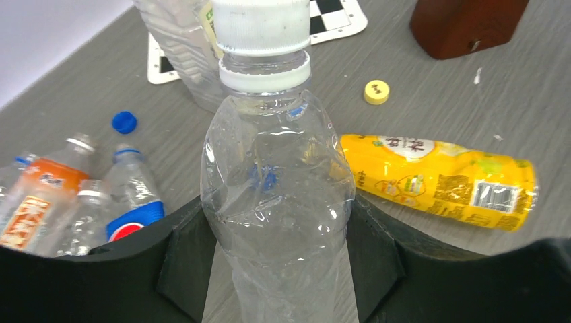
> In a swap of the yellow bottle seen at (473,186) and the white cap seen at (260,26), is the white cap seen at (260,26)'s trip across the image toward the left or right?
right
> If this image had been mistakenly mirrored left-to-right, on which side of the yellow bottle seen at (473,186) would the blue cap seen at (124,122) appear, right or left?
right
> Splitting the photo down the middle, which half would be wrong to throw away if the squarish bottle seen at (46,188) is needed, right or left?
left
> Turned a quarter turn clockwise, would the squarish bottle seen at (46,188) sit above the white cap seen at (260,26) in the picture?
yes
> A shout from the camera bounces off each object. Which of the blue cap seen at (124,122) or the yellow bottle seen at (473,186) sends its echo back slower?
the blue cap
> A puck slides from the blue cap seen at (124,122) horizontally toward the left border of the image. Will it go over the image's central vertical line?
no
